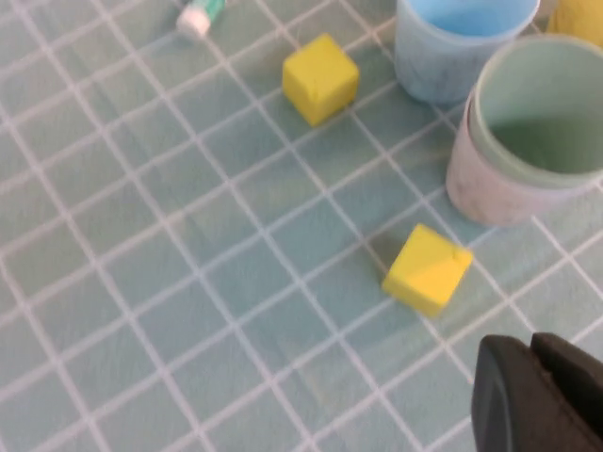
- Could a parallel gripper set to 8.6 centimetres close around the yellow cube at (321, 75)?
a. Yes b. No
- a.
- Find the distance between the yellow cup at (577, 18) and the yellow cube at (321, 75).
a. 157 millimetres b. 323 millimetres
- a.
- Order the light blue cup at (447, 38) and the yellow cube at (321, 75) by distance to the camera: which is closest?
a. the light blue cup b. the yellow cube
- a.
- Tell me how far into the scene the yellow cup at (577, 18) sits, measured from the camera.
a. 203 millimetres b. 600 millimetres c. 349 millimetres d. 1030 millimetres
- c.
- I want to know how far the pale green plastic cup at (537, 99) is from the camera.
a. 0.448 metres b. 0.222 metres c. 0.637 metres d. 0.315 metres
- d.
